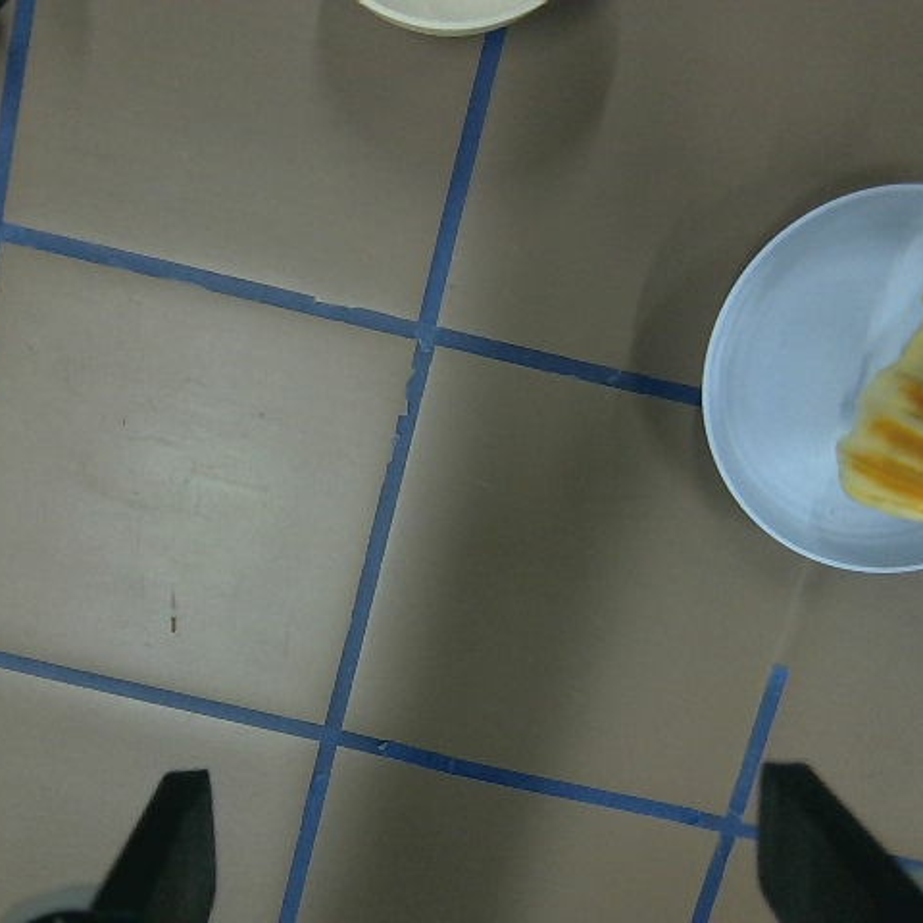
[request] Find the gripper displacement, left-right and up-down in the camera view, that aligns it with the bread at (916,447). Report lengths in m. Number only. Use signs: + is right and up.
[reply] [0.223, 0.039]
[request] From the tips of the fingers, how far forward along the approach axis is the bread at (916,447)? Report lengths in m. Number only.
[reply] 0.258
